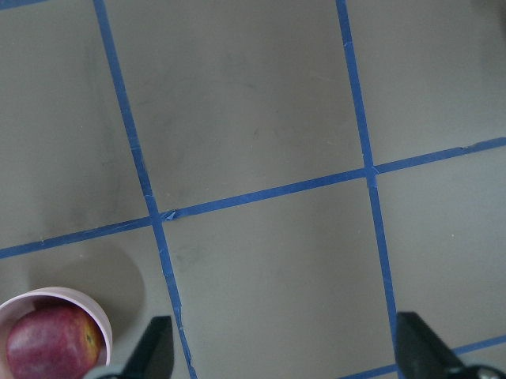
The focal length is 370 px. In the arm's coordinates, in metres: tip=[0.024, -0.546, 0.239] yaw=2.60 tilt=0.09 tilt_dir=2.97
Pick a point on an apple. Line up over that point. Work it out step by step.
Apple: pixel (55, 343)
Going straight down, the gripper lands at: (250, 229)
Gap right in the image: about -0.188 m
Gap up in the image: about -0.093 m
Image right, in the arm's axes = (cos(yaw), sin(yaw)) = (cos(2.60), sin(2.60)) = (-0.857, 0.516)
Image up, in the arm's axes = (-sin(yaw), cos(yaw)) = (-0.516, -0.857)
Move = gap right * image right + gap up * image up = -0.188 * (-0.857, 0.516) + (-0.093) * (-0.516, -0.857) = (0.209, -0.017) m
New position = tip + move = (0.024, -0.546) + (0.209, -0.017) = (0.233, -0.563) m
Length of the move = sqrt(0.209^2 + (-0.017)^2) = 0.210 m
Lined up already (within 0.02 m)? 0.210 >= 0.02, so no
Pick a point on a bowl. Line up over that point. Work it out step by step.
Bowl: pixel (14, 308)
Going straight down, the gripper lands at: (250, 229)
Gap right in the image: about -0.235 m
Gap up in the image: about -0.067 m
Image right, in the arm's axes = (cos(yaw), sin(yaw)) = (cos(2.60), sin(2.60)) = (-0.857, 0.516)
Image up, in the arm's axes = (-sin(yaw), cos(yaw)) = (-0.516, -0.857)
Move = gap right * image right + gap up * image up = -0.235 * (-0.857, 0.516) + (-0.067) * (-0.516, -0.857) = (0.236, -0.064) m
New position = tip + move = (0.024, -0.546) + (0.236, -0.064) = (0.260, -0.610) m
Length of the move = sqrt(0.236^2 + (-0.064)^2) = 0.245 m
Lined up already (within 0.02 m)? 0.245 >= 0.02, so no
